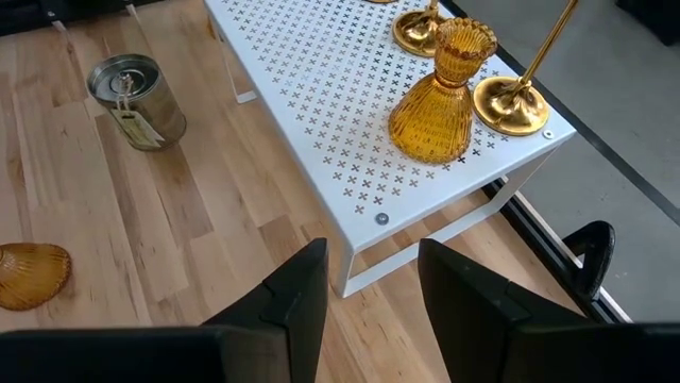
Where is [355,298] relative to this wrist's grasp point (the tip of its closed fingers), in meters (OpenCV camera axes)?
(-0.003, 0.094, 0.262)

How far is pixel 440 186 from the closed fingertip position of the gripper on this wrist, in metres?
0.17

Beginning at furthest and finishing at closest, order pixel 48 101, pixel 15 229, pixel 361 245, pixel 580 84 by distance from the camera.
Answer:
pixel 580 84
pixel 48 101
pixel 15 229
pixel 361 245

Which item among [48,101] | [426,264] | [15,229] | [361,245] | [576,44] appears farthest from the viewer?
[576,44]

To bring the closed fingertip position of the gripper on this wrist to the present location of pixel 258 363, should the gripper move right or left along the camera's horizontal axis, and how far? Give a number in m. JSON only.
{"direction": "left", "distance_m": 0.022}

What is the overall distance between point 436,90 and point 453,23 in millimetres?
45

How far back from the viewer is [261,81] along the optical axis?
0.30m

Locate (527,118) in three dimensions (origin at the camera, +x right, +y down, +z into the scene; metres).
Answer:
(0.153, -0.063, 0.293)

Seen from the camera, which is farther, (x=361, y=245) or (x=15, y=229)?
(x=15, y=229)

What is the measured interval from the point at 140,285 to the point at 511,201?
0.43 meters

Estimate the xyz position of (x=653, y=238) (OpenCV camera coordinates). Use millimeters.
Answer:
(1228, 185, 1378)

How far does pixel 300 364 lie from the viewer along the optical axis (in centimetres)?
6.7

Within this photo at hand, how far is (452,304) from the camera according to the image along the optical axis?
8.1 centimetres

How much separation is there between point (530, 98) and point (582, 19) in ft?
7.92

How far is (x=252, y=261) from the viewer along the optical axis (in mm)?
382

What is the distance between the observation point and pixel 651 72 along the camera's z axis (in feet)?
6.21

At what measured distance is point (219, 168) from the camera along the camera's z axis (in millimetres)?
437

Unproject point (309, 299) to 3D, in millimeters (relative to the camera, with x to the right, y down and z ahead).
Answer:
(-8, 23, 74)

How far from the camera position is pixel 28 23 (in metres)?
0.53

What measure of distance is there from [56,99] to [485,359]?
2.011ft

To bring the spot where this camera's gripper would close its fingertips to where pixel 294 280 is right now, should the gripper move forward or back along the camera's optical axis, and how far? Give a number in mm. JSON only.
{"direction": "back", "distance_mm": 34}

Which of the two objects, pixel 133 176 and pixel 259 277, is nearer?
pixel 259 277

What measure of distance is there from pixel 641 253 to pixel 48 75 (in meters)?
1.84

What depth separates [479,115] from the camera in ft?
0.98

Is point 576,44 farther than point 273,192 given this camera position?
Yes

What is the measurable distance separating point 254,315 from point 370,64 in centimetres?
30.3

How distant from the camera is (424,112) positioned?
257 mm
